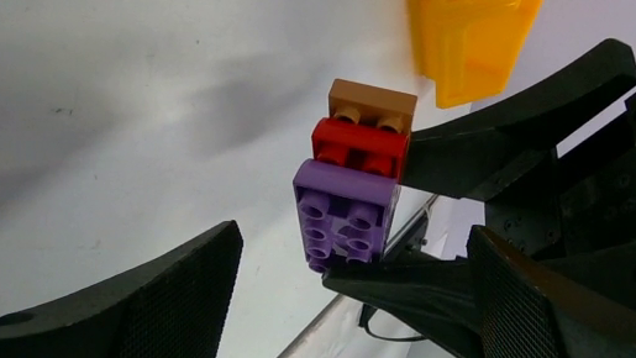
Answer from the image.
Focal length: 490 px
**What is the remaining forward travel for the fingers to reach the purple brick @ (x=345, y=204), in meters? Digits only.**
0.014

